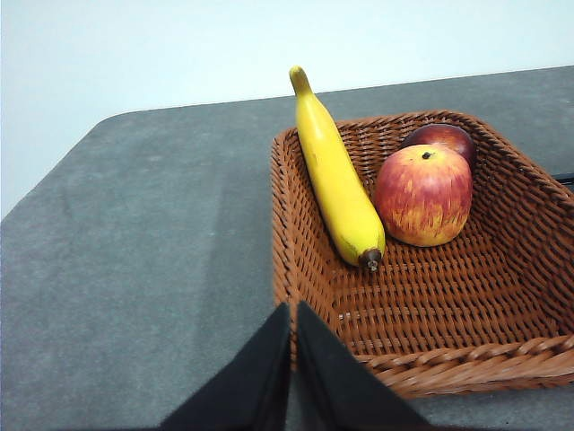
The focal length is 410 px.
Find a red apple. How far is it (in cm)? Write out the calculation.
Location: (423, 188)
Edge pixels: (419, 245), (426, 145)
Span in the image = sqrt((426 - 419)**2 + (245 - 145)**2) = 100 px
Physical span ~ 7.5 cm
Distance = focal length * physical span / span in the image = 410 * 7.5 / 100 = 30.8 cm
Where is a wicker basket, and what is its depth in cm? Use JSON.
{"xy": [471, 313], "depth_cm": 25.7}
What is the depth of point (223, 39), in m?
0.65
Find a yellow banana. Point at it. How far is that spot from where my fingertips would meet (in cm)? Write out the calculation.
Where the fingertips would meet: at (296, 313), depth ~ 12.3 cm
Yellow banana: at (352, 219), depth ~ 28.2 cm
Ahead = object depth - fingertip depth = 28.2 - 12.3 = 15.9 cm
Right of the fingertips ~ 3.9 cm
Down from the fingertips ~ -2.7 cm
Distance = sqrt(ahead**2 + right**2 + down**2) = sqrt(15.9**2 + 3.9**2 + (-2.7)**2) = 16.6 cm
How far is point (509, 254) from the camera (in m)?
0.29
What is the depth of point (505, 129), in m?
0.50
